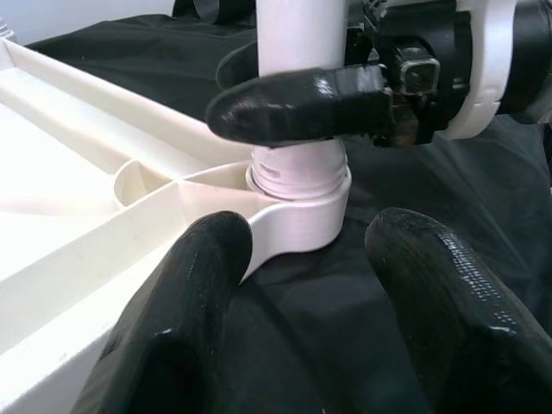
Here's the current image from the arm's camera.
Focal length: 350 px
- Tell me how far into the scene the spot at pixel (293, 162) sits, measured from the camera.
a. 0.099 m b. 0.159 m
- b.
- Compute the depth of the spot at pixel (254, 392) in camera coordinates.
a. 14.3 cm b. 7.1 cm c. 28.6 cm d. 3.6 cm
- a.
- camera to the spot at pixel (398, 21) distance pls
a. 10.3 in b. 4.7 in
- b.
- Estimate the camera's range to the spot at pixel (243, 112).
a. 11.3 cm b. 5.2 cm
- a.
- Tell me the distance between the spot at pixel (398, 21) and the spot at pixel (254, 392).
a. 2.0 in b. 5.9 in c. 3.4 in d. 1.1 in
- b.
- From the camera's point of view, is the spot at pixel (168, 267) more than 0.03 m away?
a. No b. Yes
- b.
